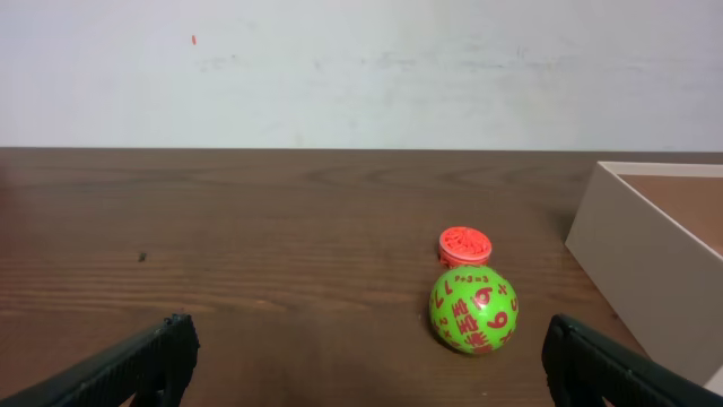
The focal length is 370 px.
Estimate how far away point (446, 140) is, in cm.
61.7
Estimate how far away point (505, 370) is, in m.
0.277
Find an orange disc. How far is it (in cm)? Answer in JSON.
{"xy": [463, 242], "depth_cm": 36.8}
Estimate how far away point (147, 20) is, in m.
0.506
